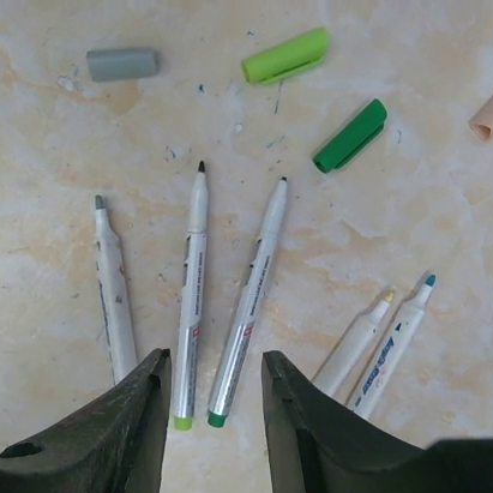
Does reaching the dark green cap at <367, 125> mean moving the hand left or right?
Right

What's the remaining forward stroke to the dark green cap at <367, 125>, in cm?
13 cm

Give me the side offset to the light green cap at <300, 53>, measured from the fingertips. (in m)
Right 0.04 m

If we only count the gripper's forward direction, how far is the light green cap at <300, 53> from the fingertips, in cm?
15 cm

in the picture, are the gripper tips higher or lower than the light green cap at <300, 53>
Lower

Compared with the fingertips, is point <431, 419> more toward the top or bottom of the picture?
Bottom

